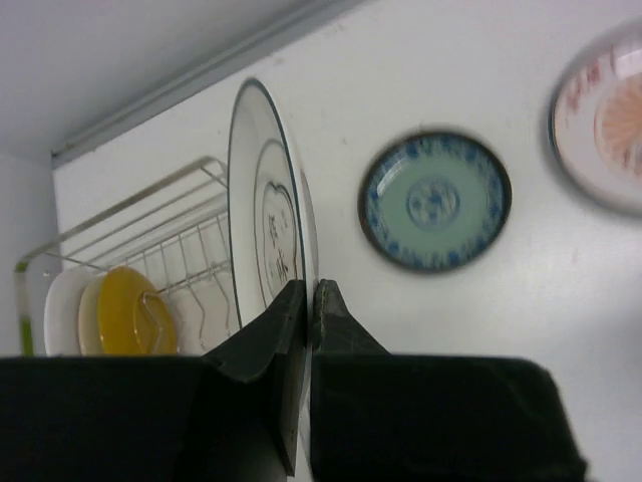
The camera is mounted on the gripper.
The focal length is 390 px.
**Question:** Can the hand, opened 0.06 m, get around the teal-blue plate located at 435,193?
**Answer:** No.

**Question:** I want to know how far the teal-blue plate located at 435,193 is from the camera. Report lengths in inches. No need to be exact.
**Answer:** 16 in.

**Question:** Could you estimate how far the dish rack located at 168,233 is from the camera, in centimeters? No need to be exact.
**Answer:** 52 cm.

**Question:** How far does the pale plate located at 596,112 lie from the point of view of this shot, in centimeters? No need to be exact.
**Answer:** 37 cm.

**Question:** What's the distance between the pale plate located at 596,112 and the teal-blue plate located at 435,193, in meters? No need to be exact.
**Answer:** 0.17 m.

